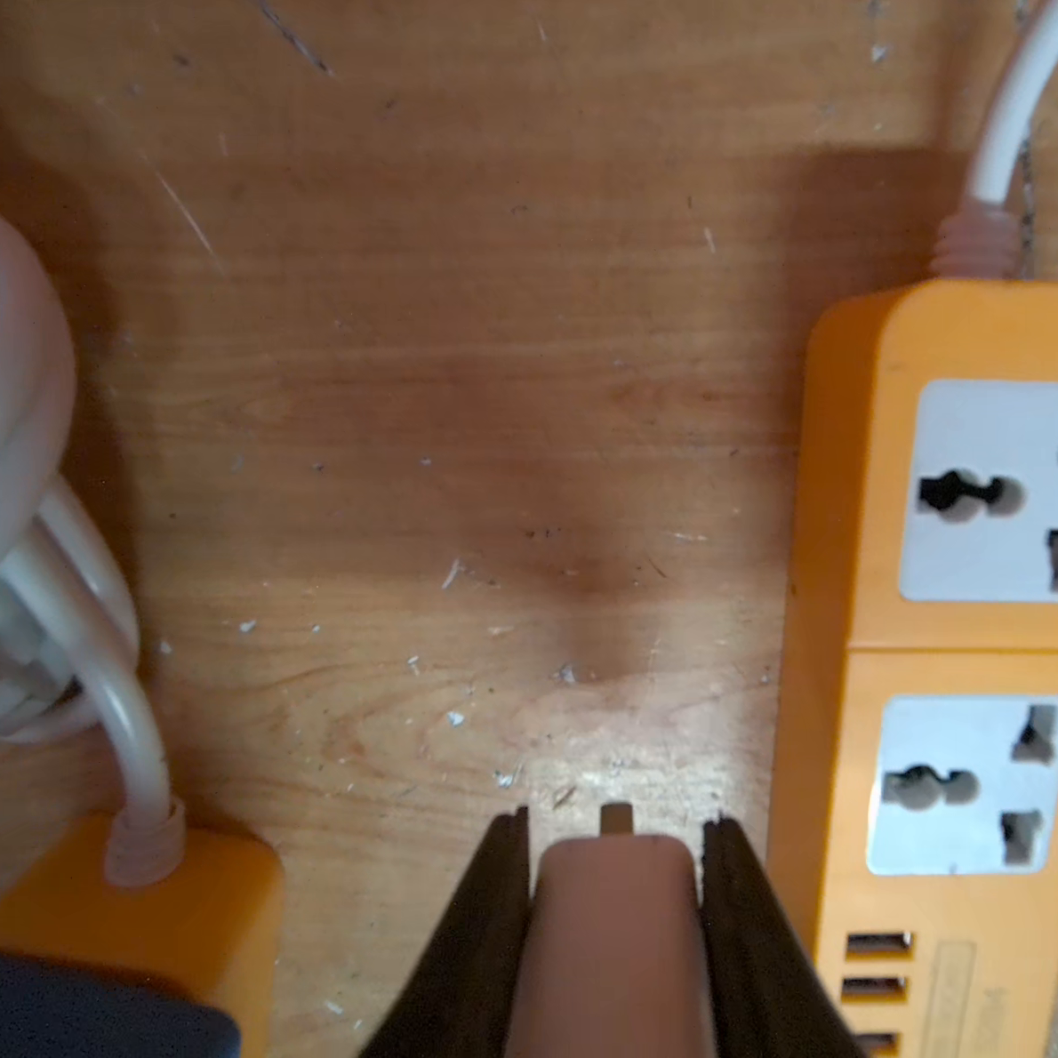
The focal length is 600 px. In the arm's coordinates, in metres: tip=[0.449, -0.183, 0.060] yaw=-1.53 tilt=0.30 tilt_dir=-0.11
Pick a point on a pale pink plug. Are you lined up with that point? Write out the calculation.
Pale pink plug: pixel (617, 925)
Going straight down, the gripper lands at: (600, 711)
Offset right in the picture: about -0.001 m
Offset up in the picture: about 0.007 m (measured parallel to the ground, though from here the point appears below the landing spot)
Picture right, in the arm's axes = (cos(yaw), sin(yaw)) = (cos(-1.53), sin(-1.53)) = (0.041, -0.999)
Picture up, in the arm's axes = (-sin(yaw), cos(yaw)) = (0.999, 0.041)
Move = offset right * picture right + offset up * picture up = -0.001 * (0.041, -0.999) + 0.007 * (0.999, 0.041) = (0.007, 0.001) m
Goal = tip + move = (0.449, -0.183) + (0.007, 0.001) = (0.456, -0.182) m
Length of the move = sqrt(0.007^2 + 0.001^2) = 0.007 m
Lined up (within 0.02 m)? 0.007 < 0.02, so yes
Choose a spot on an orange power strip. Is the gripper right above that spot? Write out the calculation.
Orange power strip: pixel (975, 593)
Going straight down, the gripper lands at: (600, 711)
Offset right in the picture: about 0.062 m
Offset up in the picture: about 0.035 m
Picture right, in the arm's axes = (cos(yaw), sin(yaw)) = (cos(-1.53), sin(-1.53)) = (0.041, -0.999)
Picture up, in the arm's axes = (-sin(yaw), cos(yaw)) = (0.999, 0.041)
Move = offset right * picture right + offset up * picture up = 0.062 * (0.041, -0.999) + 0.035 * (0.999, 0.041) = (0.038, -0.061) m
Goal = tip + move = (0.449, -0.183) + (0.038, -0.061) = (0.487, -0.244) m
Length of the move = sqrt(0.038^2 + (-0.061)^2) = 0.072 m
Lined up (within 0.02 m)? 0.072 >= 0.02, so no
